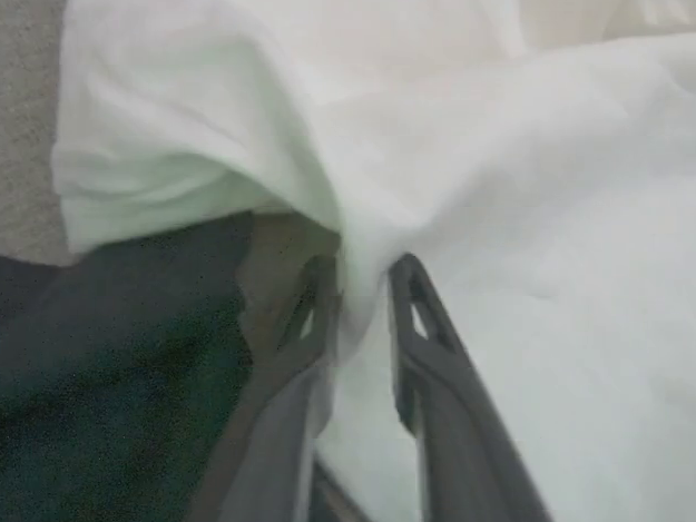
Give me the direct distance from the spot at 374,68 to the spot at 545,194.
1: 5.6 centimetres
2: 9.8 centimetres
Answer: 1
Depth-wise, the spot at 41,185 or the spot at 527,238: which comes first?
1: the spot at 41,185
2: the spot at 527,238
Answer: 1
How long would a straight line from the spot at 611,393 to the spot at 527,238 be?
1: 2.0 centimetres
2: 4.7 centimetres
3: 3.0 centimetres
Answer: 2
The spot at 615,365 is how far from the spot at 41,185?
1: 15.2 centimetres
2: 4.4 centimetres
3: 2.4 centimetres
4: 8.1 centimetres
Answer: 1
From where this photo was taken, how far away is the spot at 307,21?
1: 20.2 centimetres
2: 8.8 centimetres
3: 30.7 centimetres
4: 13.3 centimetres
Answer: 4
Quick one: depth of the spot at 611,393?
1: 146.7 centimetres
2: 14.8 centimetres
3: 31.7 centimetres
4: 68.2 centimetres
Answer: 2
